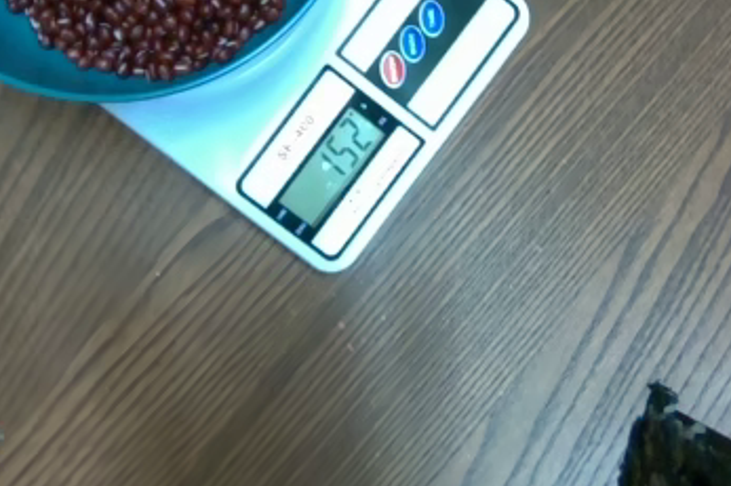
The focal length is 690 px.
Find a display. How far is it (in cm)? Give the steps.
Location: (352, 142)
Edge pixels: (296, 215), (367, 121)
Span in the image = sqrt((367 - 296)^2 + (215 - 121)^2) = 118 px
True span: about 5.2 cm
Distance from the camera = focal length * true span / span in the image = 690 * 5.2 / 118 = 30.4 cm
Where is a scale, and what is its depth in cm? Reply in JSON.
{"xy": [310, 137], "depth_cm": 29.9}
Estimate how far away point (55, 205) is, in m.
0.316
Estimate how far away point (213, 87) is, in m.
0.297
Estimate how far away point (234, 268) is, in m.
0.315
